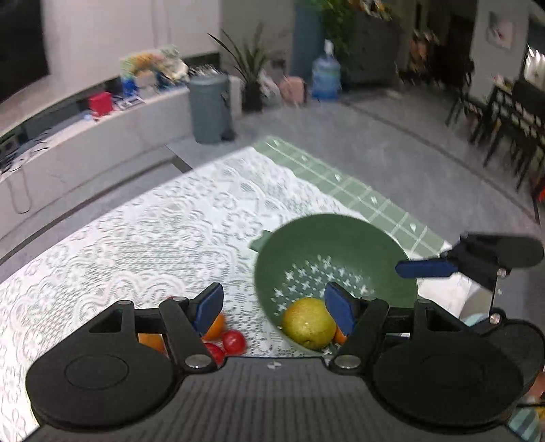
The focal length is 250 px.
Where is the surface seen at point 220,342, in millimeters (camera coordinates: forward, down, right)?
(286, 142, -66)

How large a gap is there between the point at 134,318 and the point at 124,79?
1.744m

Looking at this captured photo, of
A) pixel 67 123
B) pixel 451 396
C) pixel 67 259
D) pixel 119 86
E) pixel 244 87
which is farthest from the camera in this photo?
pixel 244 87

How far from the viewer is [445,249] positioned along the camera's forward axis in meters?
0.413

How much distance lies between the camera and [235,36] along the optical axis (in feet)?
5.016

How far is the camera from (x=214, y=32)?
4.602 feet

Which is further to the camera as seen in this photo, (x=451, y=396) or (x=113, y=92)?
(x=113, y=92)

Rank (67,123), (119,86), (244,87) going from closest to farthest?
(67,123) → (119,86) → (244,87)

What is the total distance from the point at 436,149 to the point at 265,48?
5.304 ft

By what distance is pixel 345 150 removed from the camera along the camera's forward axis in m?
1.481

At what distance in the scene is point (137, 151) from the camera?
1352 mm

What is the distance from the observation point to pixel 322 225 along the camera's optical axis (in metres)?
0.346

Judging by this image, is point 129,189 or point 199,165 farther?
point 199,165

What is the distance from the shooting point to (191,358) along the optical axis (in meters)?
0.060

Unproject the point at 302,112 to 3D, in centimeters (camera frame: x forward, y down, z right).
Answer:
(188.4, -92.8, 22.7)

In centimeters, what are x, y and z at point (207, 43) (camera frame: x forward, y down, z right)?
(144.0, -133.7, -48.3)

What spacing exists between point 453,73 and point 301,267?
5807 mm

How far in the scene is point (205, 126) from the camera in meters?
1.404

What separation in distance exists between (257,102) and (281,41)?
2.314 ft

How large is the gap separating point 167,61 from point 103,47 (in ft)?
1.528

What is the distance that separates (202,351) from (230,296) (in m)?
0.284

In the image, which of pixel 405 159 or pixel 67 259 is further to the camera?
pixel 405 159

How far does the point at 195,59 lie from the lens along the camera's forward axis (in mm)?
1469
